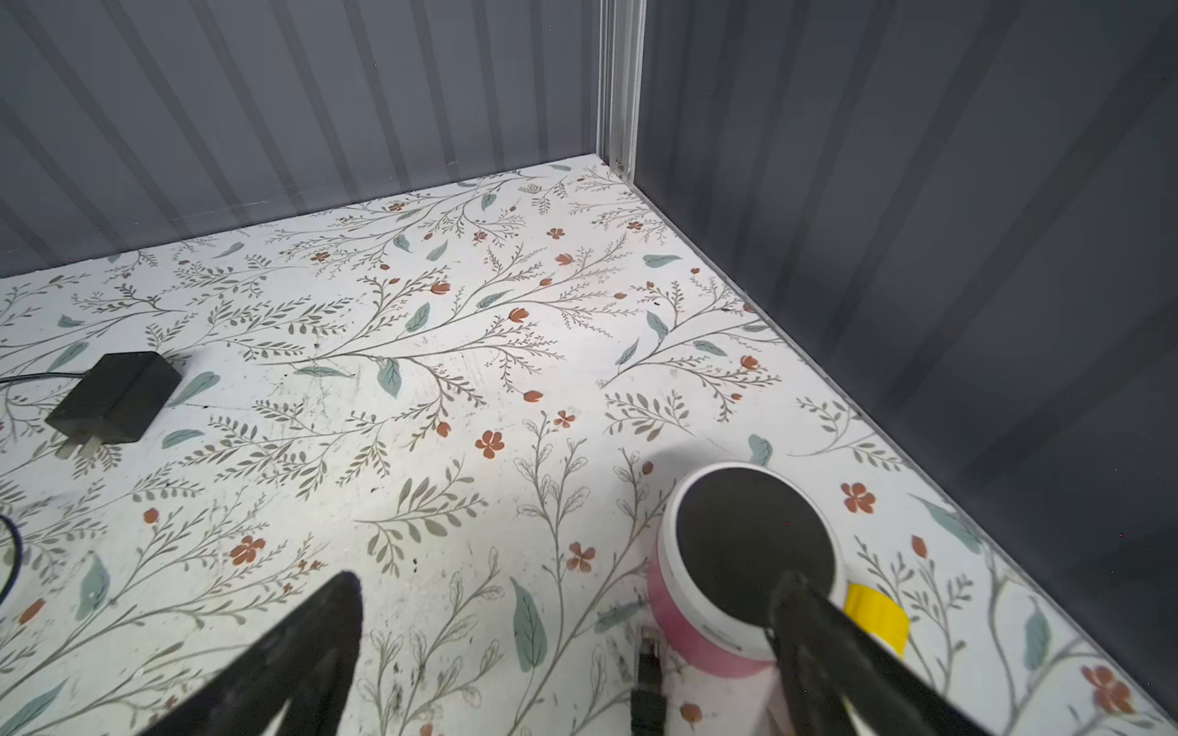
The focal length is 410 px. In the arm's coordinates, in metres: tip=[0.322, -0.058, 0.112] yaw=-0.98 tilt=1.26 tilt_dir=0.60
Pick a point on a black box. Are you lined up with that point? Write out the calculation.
Black box: pixel (112, 405)
Spot straight below the gripper: (571, 686)
Gap right in the picture ≈ -0.262 m
Gap up in the picture ≈ 0.123 m
Picture right, in the arm's axes = (cos(yaw), sin(yaw)) = (cos(-0.98), sin(-0.98)) = (0.557, -0.830)
Picture up, in the arm's axes = (-sin(yaw), cos(yaw)) = (0.830, 0.557)
Move = gap right × picture right + gap up × picture up = -0.262 × (0.557, -0.830) + 0.123 × (0.830, 0.557) = (-0.044, 0.286) m
New position = tip + move = (0.322, -0.058) + (-0.044, 0.286) = (0.278, 0.228) m
Distance to move = √((-0.044)² + 0.286²) = 0.289 m
Lined up (within 0.02 m)? 0.289 ≥ 0.02, so no
